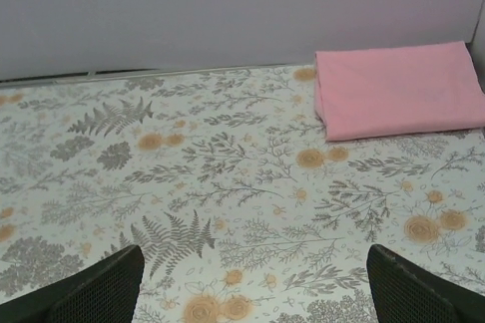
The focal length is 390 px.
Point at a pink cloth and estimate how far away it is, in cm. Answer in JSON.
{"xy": [382, 92], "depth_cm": 59.4}
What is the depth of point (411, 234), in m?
0.47
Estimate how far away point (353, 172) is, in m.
0.54
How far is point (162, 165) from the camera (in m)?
0.60
